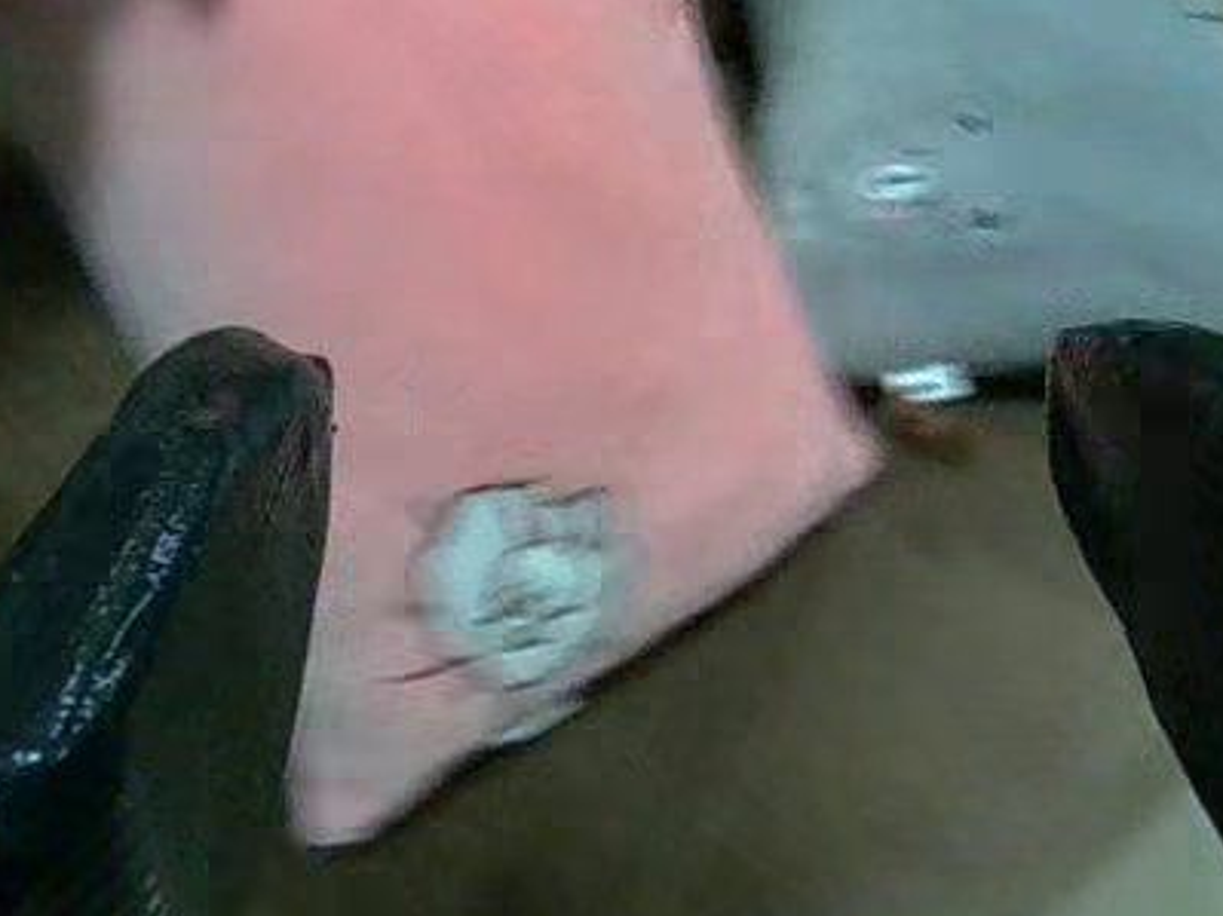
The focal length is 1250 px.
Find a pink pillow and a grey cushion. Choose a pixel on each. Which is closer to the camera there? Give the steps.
Pink pillow: at (350, 50), depth ≈ 38.3 cm
Grey cushion: at (1013, 151), depth ≈ 53.6 cm
Compare the depths: 38.3 < 53.6
Answer: pink pillow
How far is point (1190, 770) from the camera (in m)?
0.086
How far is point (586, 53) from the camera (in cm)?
42.6
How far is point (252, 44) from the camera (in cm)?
37.2
